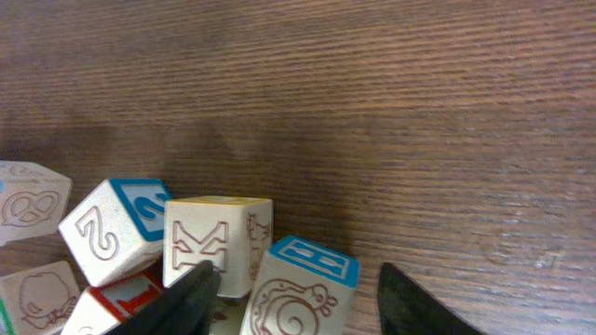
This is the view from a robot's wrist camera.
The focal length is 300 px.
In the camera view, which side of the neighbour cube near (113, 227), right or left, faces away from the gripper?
Left

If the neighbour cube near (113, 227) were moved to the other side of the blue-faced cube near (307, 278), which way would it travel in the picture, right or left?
Right

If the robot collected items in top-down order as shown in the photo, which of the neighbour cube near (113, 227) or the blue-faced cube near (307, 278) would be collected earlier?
The neighbour cube

